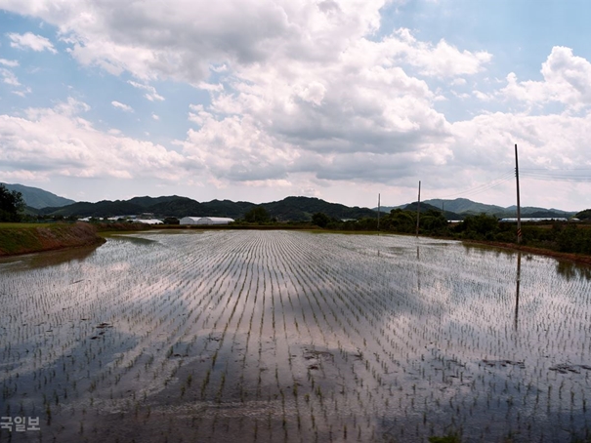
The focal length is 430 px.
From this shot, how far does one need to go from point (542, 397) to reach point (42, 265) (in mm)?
19450

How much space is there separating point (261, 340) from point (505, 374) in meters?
4.13

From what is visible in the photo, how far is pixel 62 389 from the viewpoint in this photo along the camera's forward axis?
5.76 metres

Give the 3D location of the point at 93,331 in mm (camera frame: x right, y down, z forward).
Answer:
(-3992, 2176, 8629)

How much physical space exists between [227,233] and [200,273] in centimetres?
3900

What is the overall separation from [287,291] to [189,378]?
725cm

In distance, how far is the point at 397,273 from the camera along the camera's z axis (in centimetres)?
1775

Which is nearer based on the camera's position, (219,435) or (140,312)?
(219,435)

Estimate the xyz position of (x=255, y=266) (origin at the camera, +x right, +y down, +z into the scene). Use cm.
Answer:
(-180, 206, 1956)

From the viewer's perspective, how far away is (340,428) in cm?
471

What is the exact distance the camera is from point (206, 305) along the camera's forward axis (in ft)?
36.3

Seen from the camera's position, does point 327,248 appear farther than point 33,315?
Yes

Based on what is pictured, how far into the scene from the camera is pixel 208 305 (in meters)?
11.1

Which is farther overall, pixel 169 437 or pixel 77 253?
pixel 77 253

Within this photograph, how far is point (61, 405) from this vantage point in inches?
208

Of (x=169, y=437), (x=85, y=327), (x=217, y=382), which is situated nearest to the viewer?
(x=169, y=437)

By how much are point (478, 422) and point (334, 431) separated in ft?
5.57

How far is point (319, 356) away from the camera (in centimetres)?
712

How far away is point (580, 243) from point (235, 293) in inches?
922

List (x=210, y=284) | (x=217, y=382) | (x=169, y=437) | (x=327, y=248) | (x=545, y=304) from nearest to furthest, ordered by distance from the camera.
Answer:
(x=169, y=437) → (x=217, y=382) → (x=545, y=304) → (x=210, y=284) → (x=327, y=248)

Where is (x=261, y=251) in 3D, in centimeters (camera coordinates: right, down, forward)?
(-222, 196, 2823)

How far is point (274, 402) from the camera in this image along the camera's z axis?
535cm

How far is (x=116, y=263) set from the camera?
2020 cm
